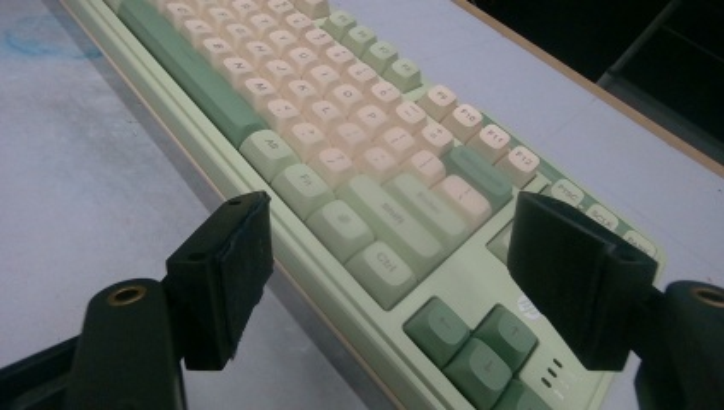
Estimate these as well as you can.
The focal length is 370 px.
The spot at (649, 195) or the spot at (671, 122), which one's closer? The spot at (649, 195)
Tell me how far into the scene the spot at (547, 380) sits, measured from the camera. 13.1 cm
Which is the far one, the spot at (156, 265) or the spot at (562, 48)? The spot at (562, 48)
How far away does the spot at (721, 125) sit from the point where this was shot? 126.4 cm
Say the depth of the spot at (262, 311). 14.2 cm
